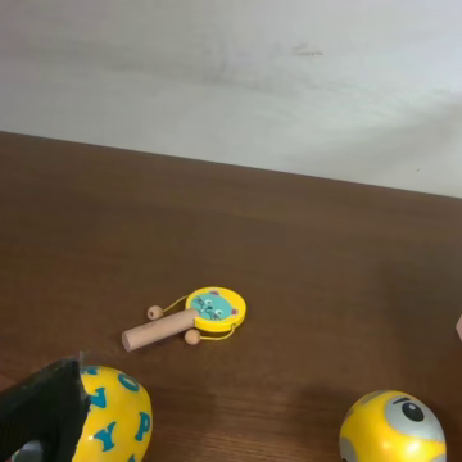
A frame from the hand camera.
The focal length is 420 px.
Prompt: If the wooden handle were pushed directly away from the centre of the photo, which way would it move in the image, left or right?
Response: left

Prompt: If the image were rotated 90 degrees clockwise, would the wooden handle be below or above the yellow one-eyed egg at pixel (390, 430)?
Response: above

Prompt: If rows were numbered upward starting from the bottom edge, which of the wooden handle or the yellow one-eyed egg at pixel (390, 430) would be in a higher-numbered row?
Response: the wooden handle

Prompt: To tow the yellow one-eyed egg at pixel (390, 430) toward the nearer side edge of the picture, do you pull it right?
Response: yes

